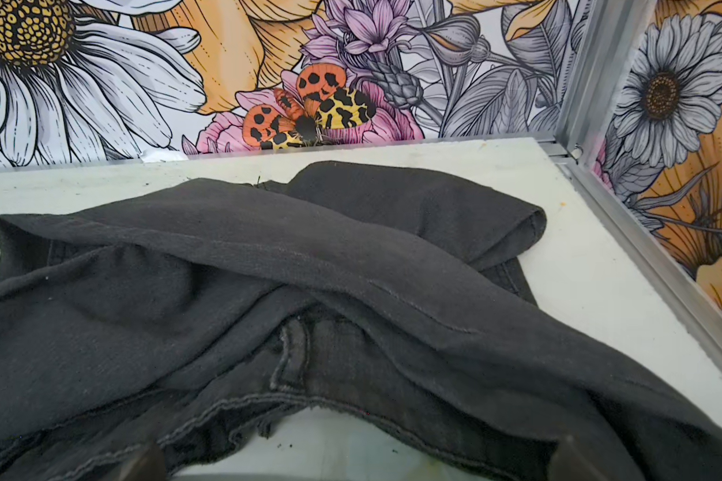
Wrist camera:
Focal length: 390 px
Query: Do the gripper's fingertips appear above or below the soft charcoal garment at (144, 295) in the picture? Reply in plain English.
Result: In the picture, the gripper's fingertips are below the soft charcoal garment at (144, 295).
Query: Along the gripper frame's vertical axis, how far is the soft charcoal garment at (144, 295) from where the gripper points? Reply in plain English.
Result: The gripper's vertical error to the soft charcoal garment at (144, 295), expressed in its own frame, is 3.1 cm down.
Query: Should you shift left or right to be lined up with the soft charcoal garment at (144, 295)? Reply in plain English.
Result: With the gripper as reference, the soft charcoal garment at (144, 295) sits to the left.
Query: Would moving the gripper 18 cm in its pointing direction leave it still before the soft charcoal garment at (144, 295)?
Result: No
